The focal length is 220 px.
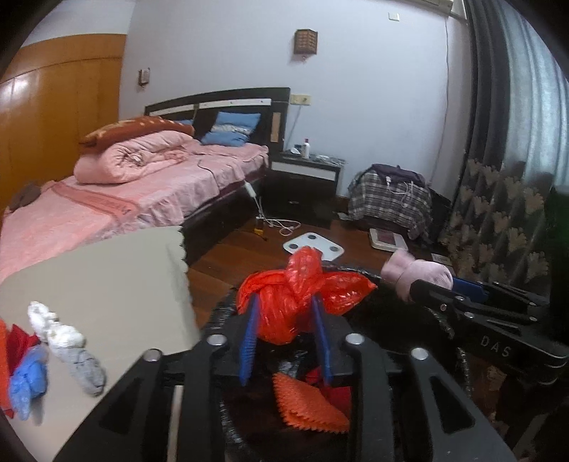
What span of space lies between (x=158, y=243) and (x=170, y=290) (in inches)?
5.75

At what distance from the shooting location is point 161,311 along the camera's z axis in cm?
25.9

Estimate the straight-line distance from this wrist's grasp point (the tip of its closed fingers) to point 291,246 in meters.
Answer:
1.188

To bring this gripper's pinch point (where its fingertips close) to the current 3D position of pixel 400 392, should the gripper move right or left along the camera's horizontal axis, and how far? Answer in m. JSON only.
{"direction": "right", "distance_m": 0.043}

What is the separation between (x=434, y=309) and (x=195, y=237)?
3.658 ft

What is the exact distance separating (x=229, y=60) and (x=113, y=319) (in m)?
2.218

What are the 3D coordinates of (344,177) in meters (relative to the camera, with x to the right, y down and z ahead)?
(0.494, -0.528, 1.676)

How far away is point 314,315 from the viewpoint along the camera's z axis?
9.8 centimetres

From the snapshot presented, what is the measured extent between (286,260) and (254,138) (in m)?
1.120

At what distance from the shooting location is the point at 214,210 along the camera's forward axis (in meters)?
1.177

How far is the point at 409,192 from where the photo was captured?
131.3cm

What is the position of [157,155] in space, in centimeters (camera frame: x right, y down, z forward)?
(-75.6, -51.4, 106.3)

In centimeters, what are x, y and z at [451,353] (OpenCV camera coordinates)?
(23.4, 15.6, 20.6)

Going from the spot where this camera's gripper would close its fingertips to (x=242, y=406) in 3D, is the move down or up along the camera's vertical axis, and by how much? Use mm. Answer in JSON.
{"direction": "down", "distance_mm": 132}

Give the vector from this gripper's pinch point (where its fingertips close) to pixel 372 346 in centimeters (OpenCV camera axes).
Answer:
(3.3, 0.4, -6.1)

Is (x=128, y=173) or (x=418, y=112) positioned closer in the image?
(x=128, y=173)

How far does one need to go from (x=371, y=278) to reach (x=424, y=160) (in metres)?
1.584

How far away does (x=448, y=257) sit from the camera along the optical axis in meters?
1.274

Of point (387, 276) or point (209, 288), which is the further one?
point (209, 288)

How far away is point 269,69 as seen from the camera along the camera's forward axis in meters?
1.428

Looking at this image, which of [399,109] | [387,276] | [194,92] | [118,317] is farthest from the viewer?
[194,92]

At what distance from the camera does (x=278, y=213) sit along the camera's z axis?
1620mm

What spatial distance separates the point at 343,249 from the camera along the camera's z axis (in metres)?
1.320

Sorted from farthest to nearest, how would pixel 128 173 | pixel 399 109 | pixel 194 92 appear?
pixel 194 92 > pixel 399 109 > pixel 128 173

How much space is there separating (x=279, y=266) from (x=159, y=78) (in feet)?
8.669

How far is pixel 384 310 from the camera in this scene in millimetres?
323
